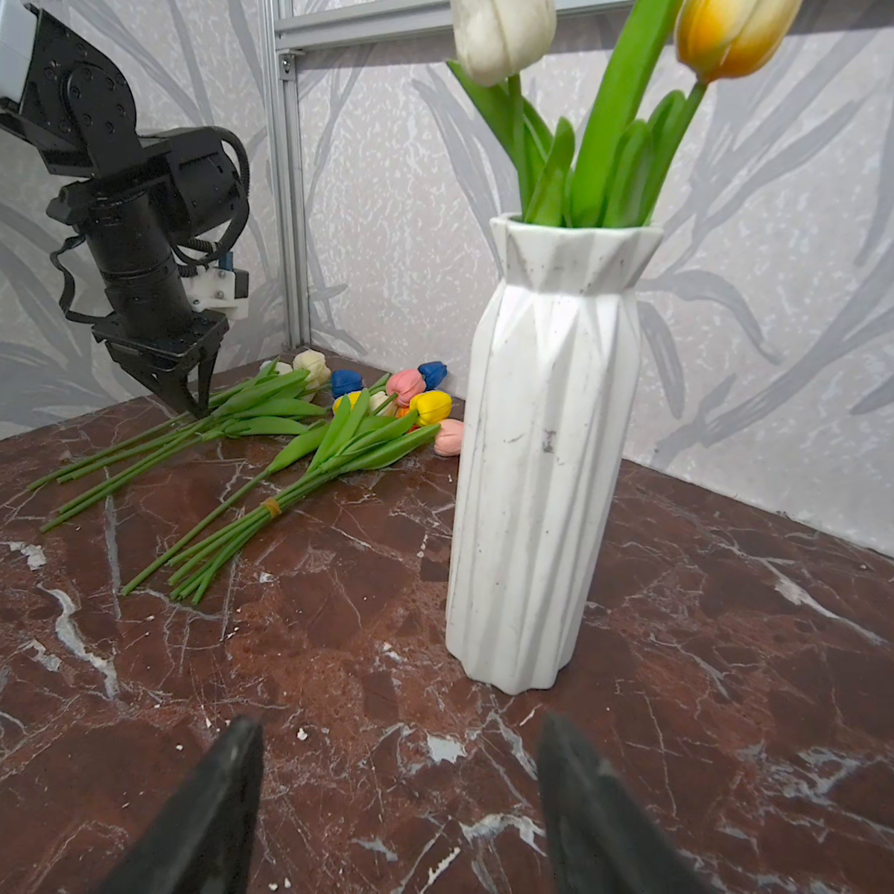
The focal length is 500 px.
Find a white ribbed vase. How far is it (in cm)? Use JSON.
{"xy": [559, 330], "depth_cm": 20.8}
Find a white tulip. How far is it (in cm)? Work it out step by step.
Pixel: (504, 32)
Edge pixels: (455, 43), (550, 43)
Apparent size = 550 - 455 = 95 px
Physical size ≈ 3.4 cm
Depth = focal length × physical size / apparent size = 500 × 3.4 / 95 = 17.9 cm
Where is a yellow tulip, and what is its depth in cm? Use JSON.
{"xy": [728, 32], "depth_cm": 16.5}
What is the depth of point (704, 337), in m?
0.494
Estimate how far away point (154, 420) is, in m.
0.590
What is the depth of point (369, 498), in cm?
46.5
